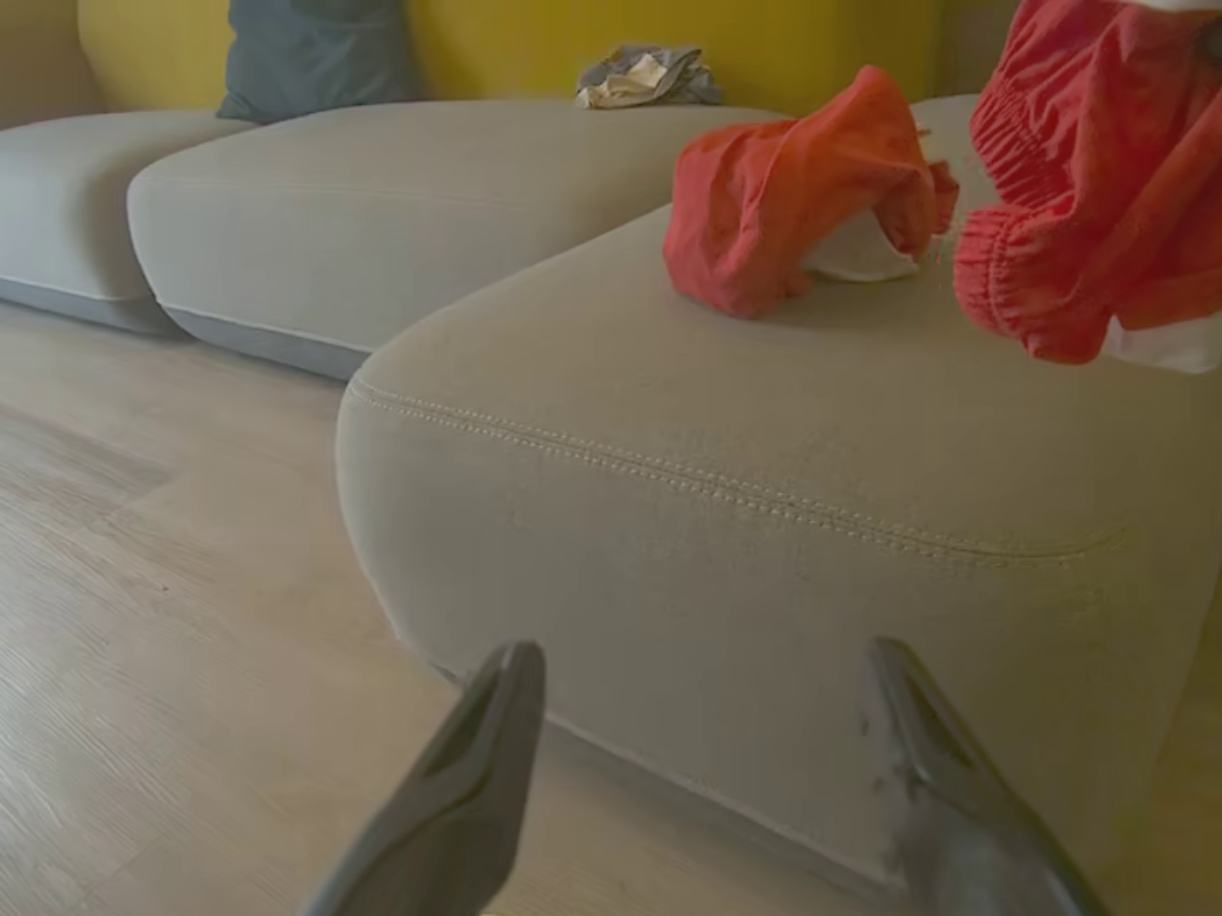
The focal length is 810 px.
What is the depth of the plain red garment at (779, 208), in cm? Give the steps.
Actual span ≈ 15.8 cm
Opposite edges: (665, 256), (920, 149)
Span in the image = √((920 − 665)² + (256 − 149)²) = 277 px
Distance from the camera = focal length × actual span / span in the image = 810 × 15.8 / 277 = 46.2 cm
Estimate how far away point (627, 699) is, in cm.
51.6
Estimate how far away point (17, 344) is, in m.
1.657
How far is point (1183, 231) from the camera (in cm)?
21.1
